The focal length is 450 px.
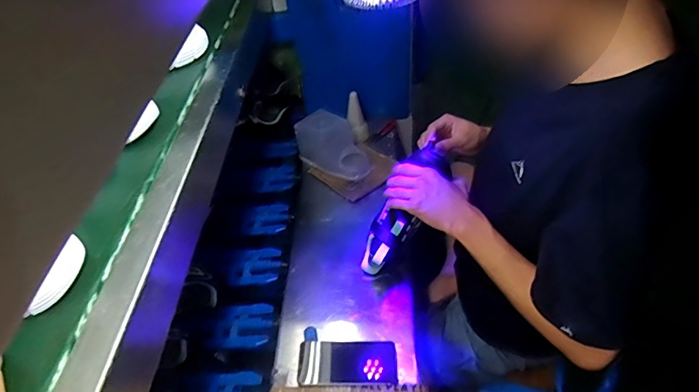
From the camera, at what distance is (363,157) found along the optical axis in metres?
1.113

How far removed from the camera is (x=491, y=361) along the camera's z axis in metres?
0.886

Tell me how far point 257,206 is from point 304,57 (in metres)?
0.407

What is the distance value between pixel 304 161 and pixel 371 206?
250mm

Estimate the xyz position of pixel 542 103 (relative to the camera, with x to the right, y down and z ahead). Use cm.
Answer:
(24.8, -11.9, 58.8)

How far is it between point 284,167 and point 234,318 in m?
0.456

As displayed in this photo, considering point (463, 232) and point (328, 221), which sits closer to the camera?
point (463, 232)

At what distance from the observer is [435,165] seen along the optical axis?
72.5cm

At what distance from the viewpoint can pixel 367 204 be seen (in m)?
1.008

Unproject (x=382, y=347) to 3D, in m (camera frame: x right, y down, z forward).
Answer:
(0.055, 0.256, 0.757)

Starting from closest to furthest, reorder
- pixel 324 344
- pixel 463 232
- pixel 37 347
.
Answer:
pixel 37 347, pixel 463 232, pixel 324 344

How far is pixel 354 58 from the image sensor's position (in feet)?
3.856

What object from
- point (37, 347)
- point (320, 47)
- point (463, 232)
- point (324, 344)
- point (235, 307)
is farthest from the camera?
point (320, 47)

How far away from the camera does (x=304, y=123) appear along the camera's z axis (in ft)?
3.584

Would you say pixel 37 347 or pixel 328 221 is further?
pixel 328 221

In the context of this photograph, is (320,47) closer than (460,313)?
No

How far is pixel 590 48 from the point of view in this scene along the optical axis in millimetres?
665

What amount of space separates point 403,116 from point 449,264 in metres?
0.467

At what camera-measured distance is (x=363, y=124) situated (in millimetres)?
1164

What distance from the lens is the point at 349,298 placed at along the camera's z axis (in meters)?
0.850

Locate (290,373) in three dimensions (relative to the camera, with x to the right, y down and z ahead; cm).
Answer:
(-9.6, 29.1, 73.2)

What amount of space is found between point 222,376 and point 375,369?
0.883 feet

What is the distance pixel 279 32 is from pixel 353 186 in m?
0.436
